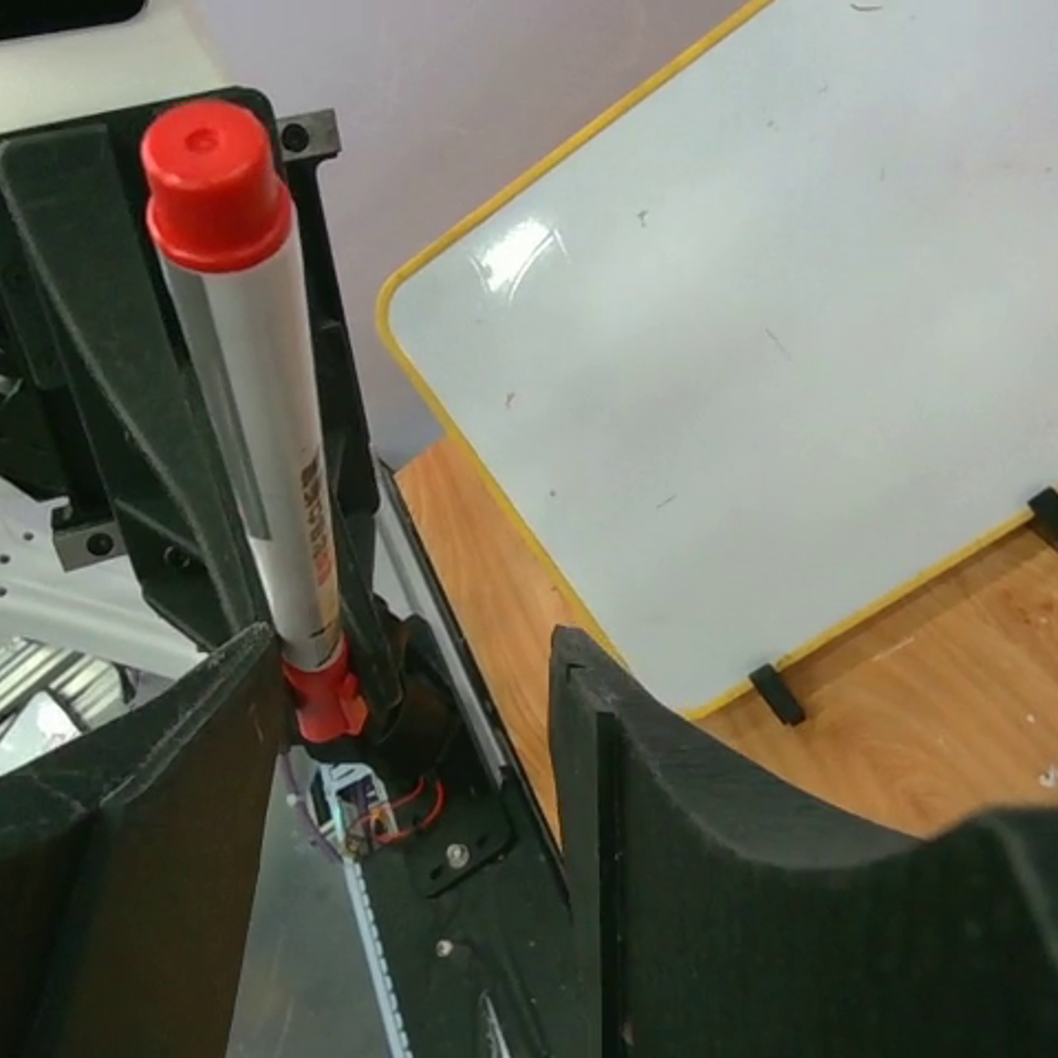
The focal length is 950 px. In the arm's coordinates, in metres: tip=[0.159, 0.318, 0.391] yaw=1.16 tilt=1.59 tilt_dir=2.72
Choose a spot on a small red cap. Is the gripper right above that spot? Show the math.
Small red cap: pixel (217, 188)
Spot straight below the gripper: below the image
Error right in the image ≈ 0.039 m
Error up in the image ≈ -0.024 m, after correcting for the viewing angle (in raw pixels, the point is above the landing spot)
Image right, in the arm's axes = (cos(yaw), sin(yaw)) = (cos(1.16), sin(1.16)) = (0.399, 0.917)
Image up, in the arm's axes = (-sin(yaw), cos(yaw)) = (-0.917, 0.399)
Move = error right · image right + error up · image up = 0.039 · (0.399, 0.917) + (-0.024) · (-0.917, 0.399) = (0.038, 0.026) m
Target = tip + move = (0.159, 0.318) + (0.038, 0.026) = (0.197, 0.344) m
Distance to move = √(0.038² + 0.026²) = 0.046 m
Lined up (within 0.02 m)? 0.046 ≥ 0.02, so no
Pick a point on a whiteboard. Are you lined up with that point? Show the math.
Whiteboard: pixel (867, 287)
Spot straight below the gripper: below the image
Error right in the image ≈ 0.100 m
Error up in the image ≈ 0.300 m
Image right, in the arm's axes = (cos(yaw), sin(yaw)) = (cos(1.16), sin(1.16)) = (0.399, 0.917)
Image up, in the arm's axes = (-sin(yaw), cos(yaw)) = (-0.917, 0.399)
Move = error right · image right + error up · image up = 0.100 · (0.399, 0.917) + 0.300 · (-0.917, 0.399) = (-0.235, 0.211) m
Target = tip + move = (0.159, 0.318) + (-0.235, 0.211) = (-0.076, 0.529) m
Distance to move = √((-0.235)² + 0.211²) = 0.316 m
Lined up (within 0.02 m)? 0.316 ≥ 0.02, so no
